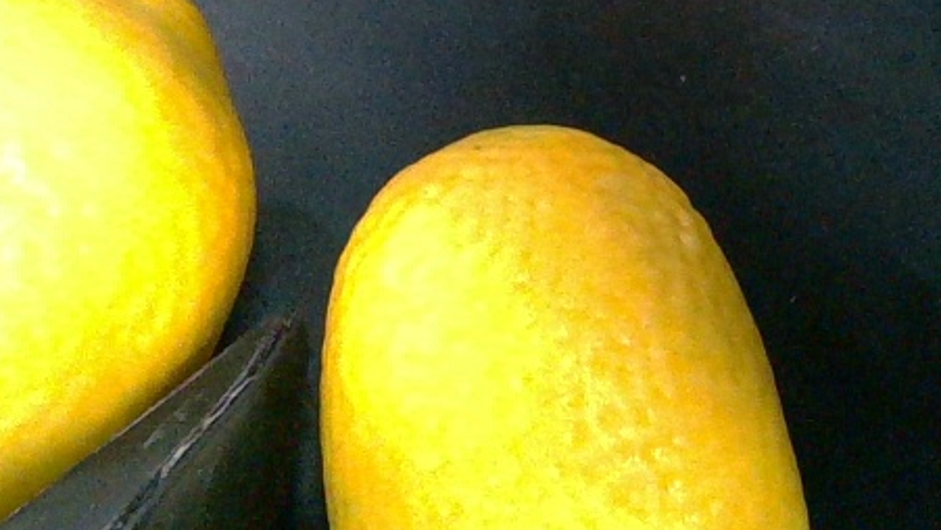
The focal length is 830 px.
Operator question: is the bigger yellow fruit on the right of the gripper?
no
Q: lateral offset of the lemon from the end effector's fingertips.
0.009 meters left
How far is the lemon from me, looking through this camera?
0.076 meters
